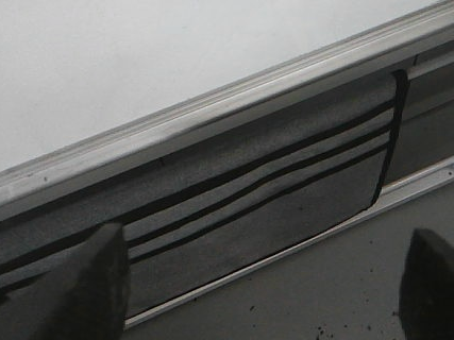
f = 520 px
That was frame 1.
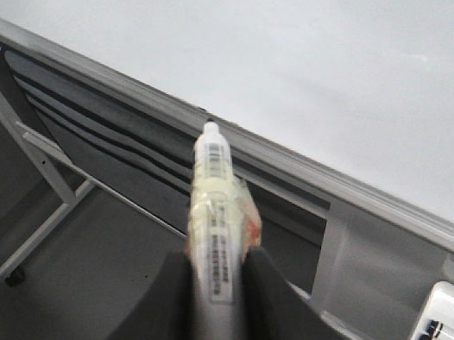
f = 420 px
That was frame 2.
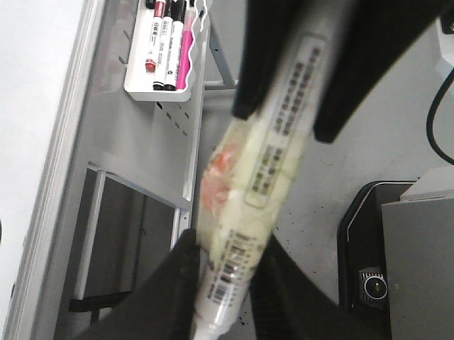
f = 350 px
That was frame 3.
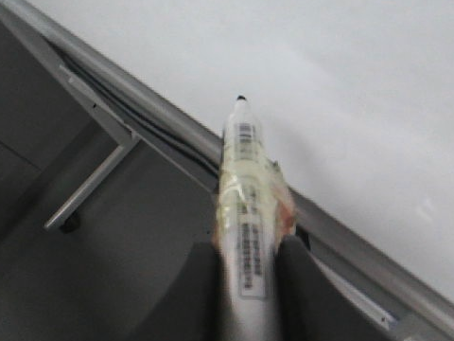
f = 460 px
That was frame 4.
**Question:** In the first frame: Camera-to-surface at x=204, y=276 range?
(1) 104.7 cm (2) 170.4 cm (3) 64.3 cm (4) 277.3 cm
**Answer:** (3) 64.3 cm

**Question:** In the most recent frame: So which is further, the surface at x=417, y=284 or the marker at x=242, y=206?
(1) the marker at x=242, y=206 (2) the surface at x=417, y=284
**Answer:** (2) the surface at x=417, y=284

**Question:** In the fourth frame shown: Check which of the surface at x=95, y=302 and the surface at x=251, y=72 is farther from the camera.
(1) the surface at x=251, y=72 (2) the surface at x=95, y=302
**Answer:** (2) the surface at x=95, y=302

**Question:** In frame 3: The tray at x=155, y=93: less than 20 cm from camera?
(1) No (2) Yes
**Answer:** (1) No

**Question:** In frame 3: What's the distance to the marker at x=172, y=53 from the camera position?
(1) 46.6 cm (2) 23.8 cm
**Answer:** (1) 46.6 cm

